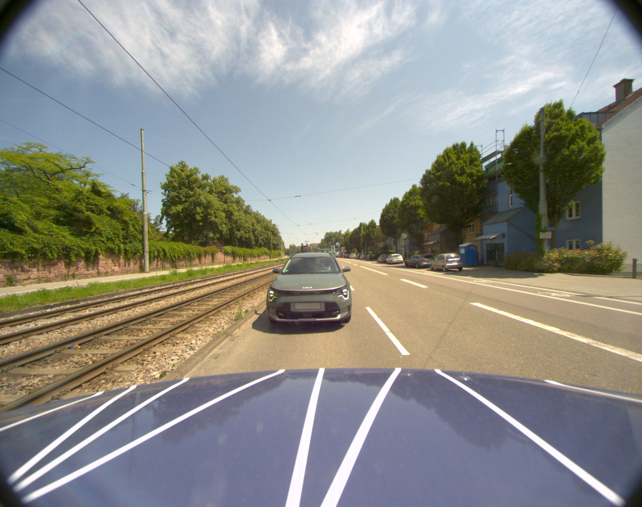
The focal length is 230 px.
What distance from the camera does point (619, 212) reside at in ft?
47.5

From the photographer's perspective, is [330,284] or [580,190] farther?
[580,190]

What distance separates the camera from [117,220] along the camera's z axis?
16.3 m

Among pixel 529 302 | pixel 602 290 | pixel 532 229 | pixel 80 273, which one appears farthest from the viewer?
pixel 532 229

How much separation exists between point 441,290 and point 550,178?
11.9 metres

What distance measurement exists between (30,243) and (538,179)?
102 ft

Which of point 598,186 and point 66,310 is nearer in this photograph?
point 66,310

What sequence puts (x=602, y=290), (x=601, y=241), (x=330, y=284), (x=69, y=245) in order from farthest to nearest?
1. (x=601, y=241)
2. (x=69, y=245)
3. (x=602, y=290)
4. (x=330, y=284)

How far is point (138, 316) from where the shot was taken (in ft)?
22.2

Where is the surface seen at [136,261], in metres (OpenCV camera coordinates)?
(-14.78, 0.40, 17.93)

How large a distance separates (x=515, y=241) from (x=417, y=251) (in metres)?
15.4

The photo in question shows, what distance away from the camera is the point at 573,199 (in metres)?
16.1

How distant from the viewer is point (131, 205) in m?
30.0

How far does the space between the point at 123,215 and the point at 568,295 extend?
25.5m

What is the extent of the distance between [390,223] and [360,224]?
99.1ft

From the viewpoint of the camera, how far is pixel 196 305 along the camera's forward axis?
8.02 meters

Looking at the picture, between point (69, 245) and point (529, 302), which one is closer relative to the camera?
point (529, 302)

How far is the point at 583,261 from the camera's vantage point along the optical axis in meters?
14.0

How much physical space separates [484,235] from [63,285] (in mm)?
31154

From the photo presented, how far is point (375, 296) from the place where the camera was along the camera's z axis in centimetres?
844

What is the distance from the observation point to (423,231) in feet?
119

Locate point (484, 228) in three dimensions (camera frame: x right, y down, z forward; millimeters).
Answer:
(15545, -2610, 21580)

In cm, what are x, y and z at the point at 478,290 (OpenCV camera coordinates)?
(664, 146, 956)
